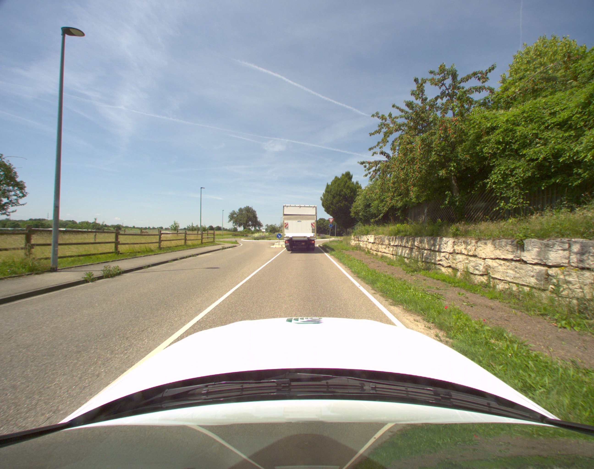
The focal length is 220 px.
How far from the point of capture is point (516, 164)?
6.34 metres

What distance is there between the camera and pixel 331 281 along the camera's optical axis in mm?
6929

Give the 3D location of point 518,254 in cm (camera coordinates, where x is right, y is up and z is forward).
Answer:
(507, -50, 518)

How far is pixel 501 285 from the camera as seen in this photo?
18.1 ft

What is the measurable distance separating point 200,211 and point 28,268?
2845 centimetres

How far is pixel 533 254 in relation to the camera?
483cm

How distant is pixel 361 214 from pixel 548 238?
17439 millimetres

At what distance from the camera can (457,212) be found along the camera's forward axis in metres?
8.50

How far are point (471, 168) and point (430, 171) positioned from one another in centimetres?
224

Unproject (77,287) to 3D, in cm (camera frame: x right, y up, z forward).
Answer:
(-615, -147, 611)

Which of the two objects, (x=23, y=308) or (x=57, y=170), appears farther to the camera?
(x=57, y=170)

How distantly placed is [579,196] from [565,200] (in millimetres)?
255

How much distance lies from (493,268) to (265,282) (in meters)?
6.22

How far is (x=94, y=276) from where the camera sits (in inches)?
273

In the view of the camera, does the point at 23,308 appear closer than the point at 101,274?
Yes

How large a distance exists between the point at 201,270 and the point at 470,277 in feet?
30.7

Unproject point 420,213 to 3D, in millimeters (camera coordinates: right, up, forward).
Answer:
(7204, 1172, 13409)

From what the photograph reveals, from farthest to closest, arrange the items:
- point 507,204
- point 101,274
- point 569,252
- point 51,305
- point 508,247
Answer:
point 101,274
point 507,204
point 508,247
point 51,305
point 569,252

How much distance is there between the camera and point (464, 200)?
982 centimetres

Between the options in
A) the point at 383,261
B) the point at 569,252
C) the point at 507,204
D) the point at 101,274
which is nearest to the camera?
the point at 569,252

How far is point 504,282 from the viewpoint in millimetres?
5413

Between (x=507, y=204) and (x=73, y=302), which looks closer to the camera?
(x=73, y=302)

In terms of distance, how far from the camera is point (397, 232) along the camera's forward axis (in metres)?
12.7
